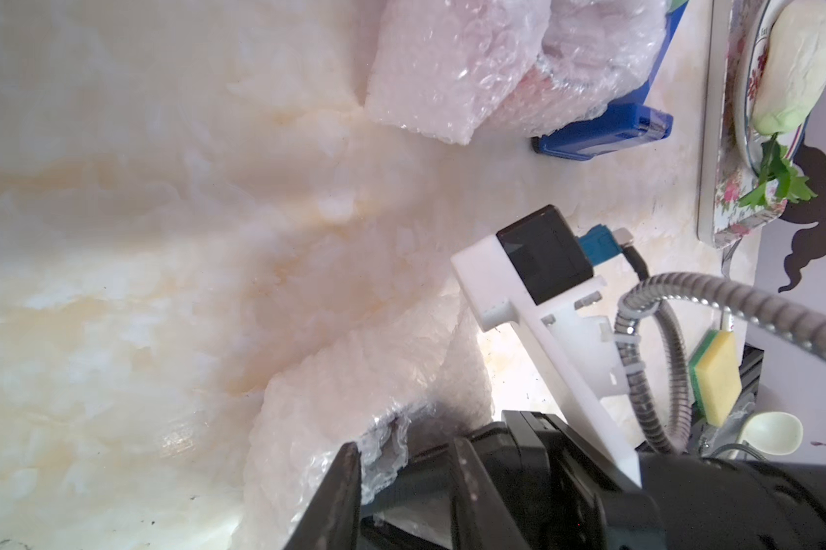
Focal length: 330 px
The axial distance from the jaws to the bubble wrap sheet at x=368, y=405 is four centimetres.
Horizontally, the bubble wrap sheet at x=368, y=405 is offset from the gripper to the left.
